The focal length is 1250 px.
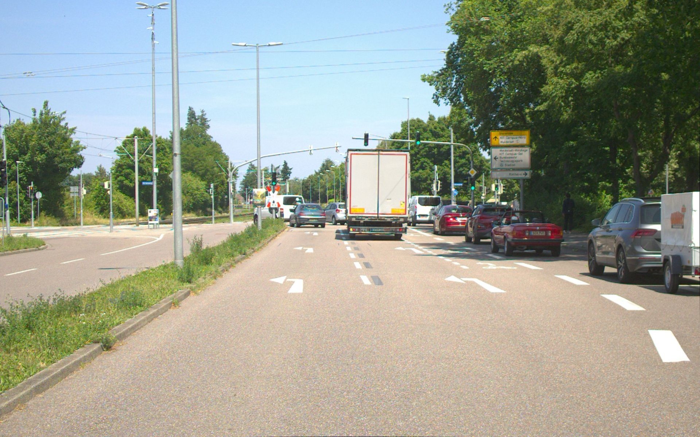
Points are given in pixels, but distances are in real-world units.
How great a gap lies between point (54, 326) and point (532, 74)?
47050mm

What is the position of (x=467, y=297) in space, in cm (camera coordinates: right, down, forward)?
(190, 132, 1987)

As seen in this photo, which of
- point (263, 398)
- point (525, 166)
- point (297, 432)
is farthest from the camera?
point (525, 166)

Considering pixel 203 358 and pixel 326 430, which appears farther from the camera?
pixel 203 358

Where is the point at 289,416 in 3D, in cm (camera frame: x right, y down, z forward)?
(-41, 142, 883)

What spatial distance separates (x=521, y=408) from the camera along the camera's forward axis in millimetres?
9187

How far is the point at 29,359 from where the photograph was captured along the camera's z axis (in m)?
11.4

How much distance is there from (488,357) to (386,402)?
2938 millimetres

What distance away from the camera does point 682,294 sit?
20.7m

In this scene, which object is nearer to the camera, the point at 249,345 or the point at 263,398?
the point at 263,398

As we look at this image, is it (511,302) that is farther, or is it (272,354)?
(511,302)

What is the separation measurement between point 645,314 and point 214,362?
752 centimetres

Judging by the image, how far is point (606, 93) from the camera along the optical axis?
56434 millimetres

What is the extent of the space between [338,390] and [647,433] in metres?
2.79

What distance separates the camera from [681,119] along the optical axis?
162ft

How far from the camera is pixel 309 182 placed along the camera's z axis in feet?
238

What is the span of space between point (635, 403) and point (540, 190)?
65.1m

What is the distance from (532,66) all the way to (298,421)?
171 ft

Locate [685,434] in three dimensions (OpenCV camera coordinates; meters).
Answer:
(2.22, 1.44, 8.21)

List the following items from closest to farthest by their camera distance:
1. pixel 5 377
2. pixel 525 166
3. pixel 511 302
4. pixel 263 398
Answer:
pixel 263 398
pixel 5 377
pixel 511 302
pixel 525 166

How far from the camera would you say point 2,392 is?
9.30 metres

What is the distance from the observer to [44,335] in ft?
41.3

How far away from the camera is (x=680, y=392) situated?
991 cm
